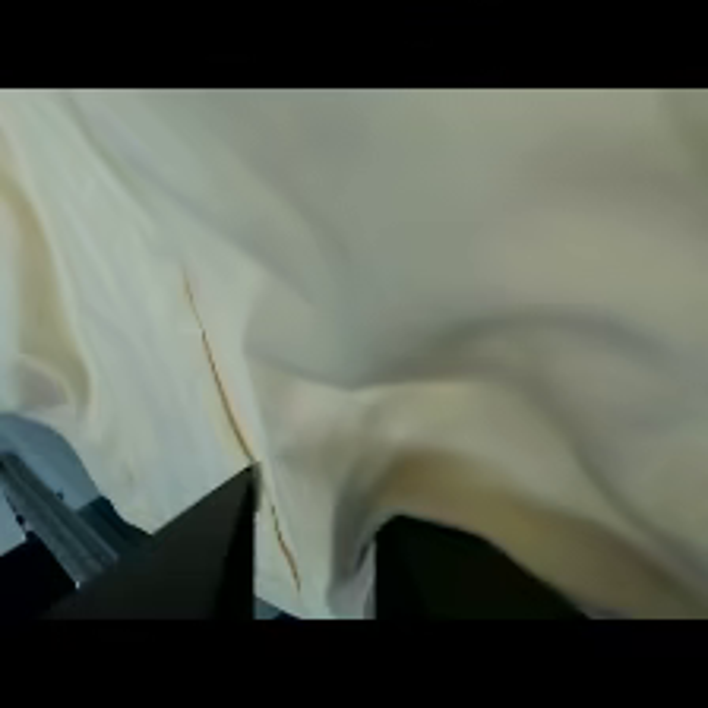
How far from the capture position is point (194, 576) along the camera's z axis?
0.135 metres

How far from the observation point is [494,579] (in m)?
0.133

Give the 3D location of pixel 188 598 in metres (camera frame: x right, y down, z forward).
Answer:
(-0.021, 0.037, 0.131)

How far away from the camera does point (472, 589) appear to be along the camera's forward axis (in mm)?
130

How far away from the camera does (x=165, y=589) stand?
0.129 meters

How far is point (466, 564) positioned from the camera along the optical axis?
138mm

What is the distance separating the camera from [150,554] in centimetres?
14.2

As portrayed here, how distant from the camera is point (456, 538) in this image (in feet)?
0.486

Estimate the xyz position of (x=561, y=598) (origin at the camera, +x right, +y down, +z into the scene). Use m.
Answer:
(0.044, 0.036, 0.127)

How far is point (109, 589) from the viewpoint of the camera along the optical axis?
0.423ft

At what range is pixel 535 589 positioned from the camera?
0.424 feet
